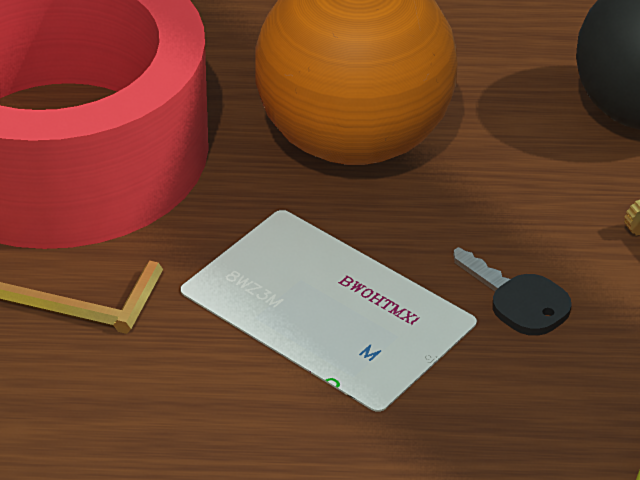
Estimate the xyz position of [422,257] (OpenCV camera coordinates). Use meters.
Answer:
(0.035, 0.006, 0.653)

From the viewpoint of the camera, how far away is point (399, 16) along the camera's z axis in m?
0.649

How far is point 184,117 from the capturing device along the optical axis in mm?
652

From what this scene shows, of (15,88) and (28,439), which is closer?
(28,439)

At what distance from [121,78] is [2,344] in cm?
13.5

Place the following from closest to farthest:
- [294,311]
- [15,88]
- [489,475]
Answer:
[489,475]
[294,311]
[15,88]

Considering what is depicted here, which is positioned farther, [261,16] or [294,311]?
[261,16]

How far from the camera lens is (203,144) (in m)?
0.679

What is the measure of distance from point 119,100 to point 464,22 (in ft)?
0.572

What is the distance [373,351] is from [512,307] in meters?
0.050

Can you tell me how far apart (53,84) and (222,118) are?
6.7 centimetres

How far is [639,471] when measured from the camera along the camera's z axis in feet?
1.900

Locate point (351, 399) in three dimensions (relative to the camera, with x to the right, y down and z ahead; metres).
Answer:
(0.010, 0.050, 0.604)

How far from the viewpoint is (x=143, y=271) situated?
638mm

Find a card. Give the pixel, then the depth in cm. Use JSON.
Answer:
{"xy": [330, 309], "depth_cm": 63.3}

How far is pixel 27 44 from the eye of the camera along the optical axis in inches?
27.76

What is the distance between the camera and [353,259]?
651 mm

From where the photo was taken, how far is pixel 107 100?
25.07 inches
